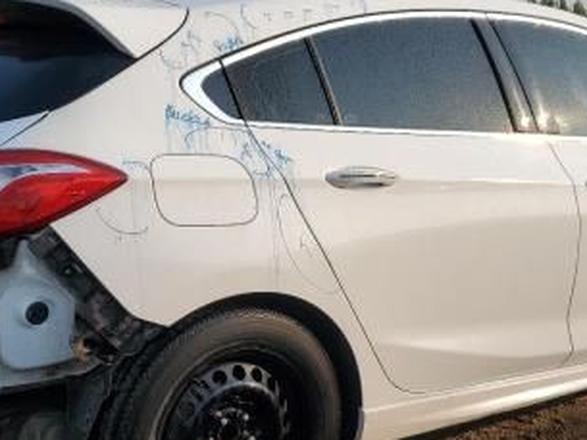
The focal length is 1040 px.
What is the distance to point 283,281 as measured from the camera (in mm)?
3190

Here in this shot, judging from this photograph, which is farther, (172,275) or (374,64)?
(374,64)

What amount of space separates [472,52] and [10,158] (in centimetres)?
180

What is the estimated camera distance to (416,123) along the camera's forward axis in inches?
143

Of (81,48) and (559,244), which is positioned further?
(559,244)

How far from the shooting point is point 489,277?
3697 mm

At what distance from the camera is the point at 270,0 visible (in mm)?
3584

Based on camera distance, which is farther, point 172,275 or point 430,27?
point 430,27

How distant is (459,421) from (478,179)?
34.8 inches

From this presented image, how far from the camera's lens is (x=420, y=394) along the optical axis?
11.8 feet

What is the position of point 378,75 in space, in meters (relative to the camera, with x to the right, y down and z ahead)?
(0.29, -0.50, 3.62)

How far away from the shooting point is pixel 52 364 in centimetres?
299

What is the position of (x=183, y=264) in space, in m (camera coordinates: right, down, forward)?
(-0.31, 0.13, 3.03)

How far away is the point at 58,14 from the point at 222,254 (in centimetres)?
96

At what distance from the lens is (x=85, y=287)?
2966mm

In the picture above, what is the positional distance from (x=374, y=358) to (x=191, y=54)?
1.14m

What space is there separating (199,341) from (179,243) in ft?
0.96

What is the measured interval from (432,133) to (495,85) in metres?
0.44

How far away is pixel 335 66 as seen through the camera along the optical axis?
140 inches

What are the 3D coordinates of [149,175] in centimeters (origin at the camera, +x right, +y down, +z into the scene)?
(-41, -13, 304)

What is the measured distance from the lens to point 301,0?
11.9 ft
